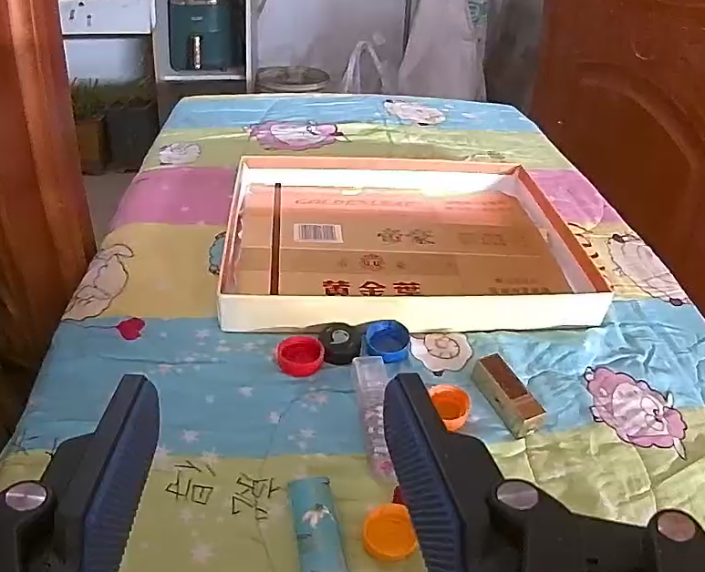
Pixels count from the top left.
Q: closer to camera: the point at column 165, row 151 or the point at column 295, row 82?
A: the point at column 165, row 151
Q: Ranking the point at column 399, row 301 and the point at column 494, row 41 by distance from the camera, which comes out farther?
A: the point at column 494, row 41
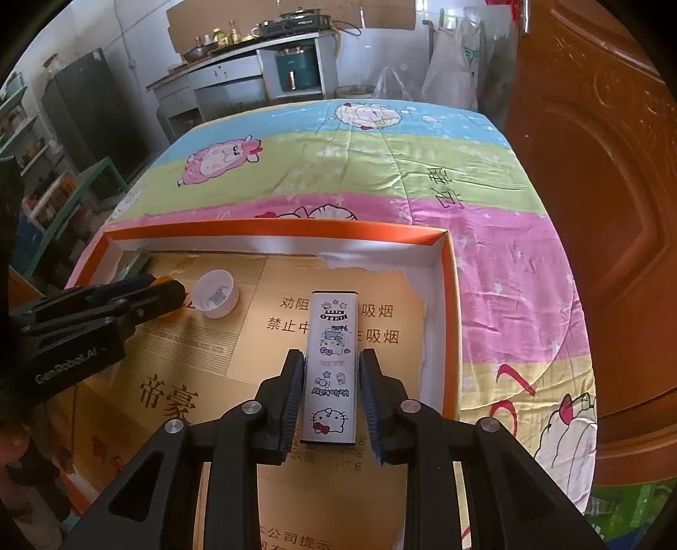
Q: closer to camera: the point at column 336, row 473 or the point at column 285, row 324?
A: the point at column 336, row 473
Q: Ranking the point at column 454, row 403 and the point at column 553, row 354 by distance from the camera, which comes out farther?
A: the point at column 553, row 354
